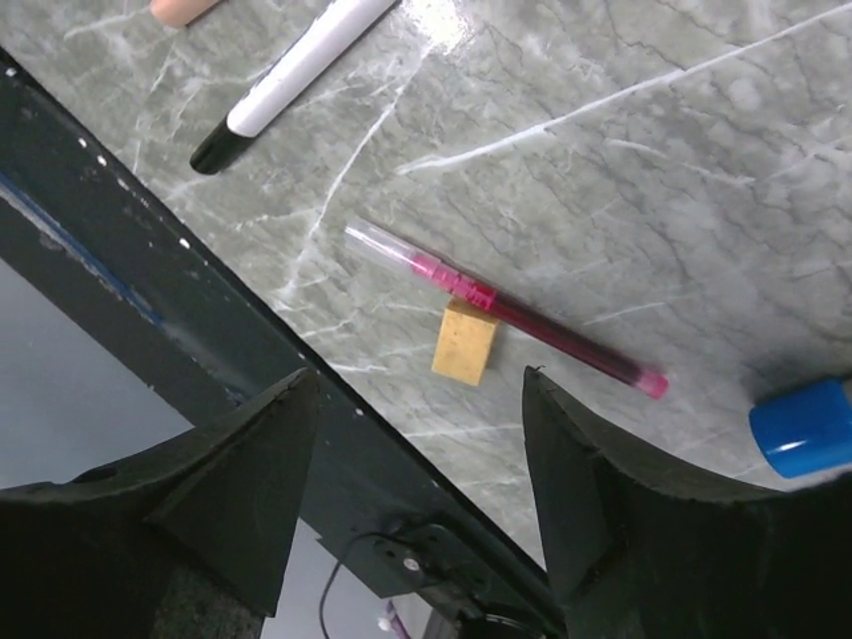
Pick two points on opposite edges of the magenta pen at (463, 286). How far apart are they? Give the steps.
Actual size ≈ 14.2 cm
Opposite edges: (346, 228), (667, 388)
Size in pixels = sqrt((667 - 346)^2 + (388 - 228)^2) = 359 px
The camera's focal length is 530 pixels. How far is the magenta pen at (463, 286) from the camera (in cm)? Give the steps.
Distance = focal length * actual size / size in pixels = 530 * 14.2 / 359 = 21.0 cm
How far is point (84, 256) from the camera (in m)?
0.279
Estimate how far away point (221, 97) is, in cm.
20.7
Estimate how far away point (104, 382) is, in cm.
34.2
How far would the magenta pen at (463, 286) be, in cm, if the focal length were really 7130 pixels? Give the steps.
Distance = focal length * actual size / size in pixels = 7130 * 14.2 / 359 = 282.0 cm
